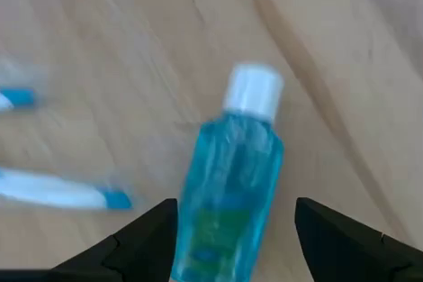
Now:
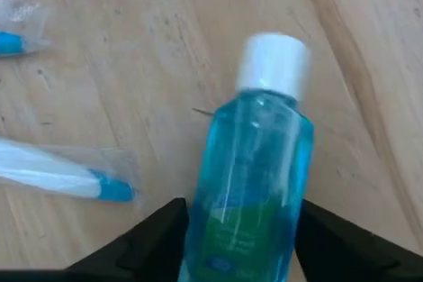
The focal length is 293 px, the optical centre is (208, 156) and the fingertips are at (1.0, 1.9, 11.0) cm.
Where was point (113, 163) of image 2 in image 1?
[112, 179]
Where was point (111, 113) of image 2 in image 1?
[107, 137]
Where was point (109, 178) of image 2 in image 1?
[110, 192]
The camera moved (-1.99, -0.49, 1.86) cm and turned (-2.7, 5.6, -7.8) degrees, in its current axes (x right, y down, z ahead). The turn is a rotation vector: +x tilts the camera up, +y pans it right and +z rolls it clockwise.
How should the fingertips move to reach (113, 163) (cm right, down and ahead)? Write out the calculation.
Same point in image 1: (112, 179)
Lens distortion: small
Corrected for the turn = (112, 179) rotated by (2.7, -5.6, 7.8) degrees = (78, 150)
Shift in x = 78 - 113 = -35 px
Pixels from centre = 78 - 208 = -130 px
Depth = (focal length * move right - pixels from centre * move ahead) / shift = (293 * (-1.99) - (-130) * 1.86) / (-35) = (-583.07 - (-241.8)) / (-35) = -341.27 / (-35) = 9.8 cm
Right of the camera = (x - centre x) * depth / focal length = (113 - 208) * 9.8 / 293 = -3.2 cm
Down from the camera = (y - centre y) * depth / focal length = (163 - 156) * 9.8 / 293 = 0.2 cm
From the fingertips = (right, down, depth) - fingertips = (-3.2, 0.2, 9.8) - (1.0, 1.9, 11.0) = (-4.2, -1.7, -1.2) cm
Between the fingers? no
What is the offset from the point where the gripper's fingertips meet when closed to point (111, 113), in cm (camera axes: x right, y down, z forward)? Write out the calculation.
Same point in image 1: (107, 137)
Lens distortion: small
Corrected for the turn = (107, 137) rotated by (2.7, -5.6, 7.8) degrees = (78, 106)
Shift in x = 78 - 111 = -33 px
Pixels from centre = 78 - 208 = -130 px
Depth = (focal length * move right - pixels from centre * move ahead) / shift = (293 * (-1.99) - (-130) * 1.86) / (-33) = (-583.07 - (-241.8)) / (-33) = -341.27 / (-33) = 10.3 cm
Right of the camera = (x - centre x) * depth / focal length = (111 - 208) * 10.3 / 293 = -3.4 cm
Down from the camera = (y - centre y) * depth / focal length = (113 - 156) * 10.3 / 293 = -1.5 cm
From the fingertips = (right, down, depth) - fingertips = (-3.4, -1.5, 10.3) - (1.0, 1.9, 11.0) = (-4.4, -3.4, -0.7) cm
Between the fingers? no
